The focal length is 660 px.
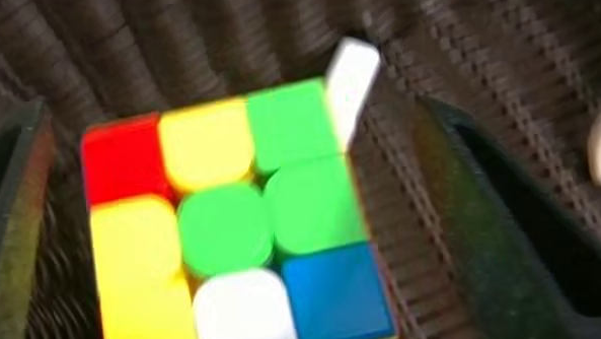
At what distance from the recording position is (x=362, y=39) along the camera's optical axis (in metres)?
0.230

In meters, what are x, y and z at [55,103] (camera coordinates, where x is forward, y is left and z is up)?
(0.195, 0.077, 0.021)

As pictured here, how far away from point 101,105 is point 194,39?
0.126 feet

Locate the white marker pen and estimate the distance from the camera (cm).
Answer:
(351, 75), 20.9 cm

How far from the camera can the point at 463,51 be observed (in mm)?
233

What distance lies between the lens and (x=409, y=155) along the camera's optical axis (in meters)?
0.221

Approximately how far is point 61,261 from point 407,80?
0.424 feet

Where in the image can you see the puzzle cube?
[234, 234]

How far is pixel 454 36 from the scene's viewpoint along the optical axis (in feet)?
0.773

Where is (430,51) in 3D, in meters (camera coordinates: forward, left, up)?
(0.233, -0.043, 0.041)

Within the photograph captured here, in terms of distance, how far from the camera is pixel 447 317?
203 millimetres

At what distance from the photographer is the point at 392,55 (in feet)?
0.763

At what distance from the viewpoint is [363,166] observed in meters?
0.219

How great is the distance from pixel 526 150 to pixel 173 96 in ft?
0.374

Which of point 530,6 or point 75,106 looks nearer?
point 75,106

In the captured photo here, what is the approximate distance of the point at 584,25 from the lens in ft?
0.778

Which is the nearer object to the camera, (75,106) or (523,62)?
(75,106)
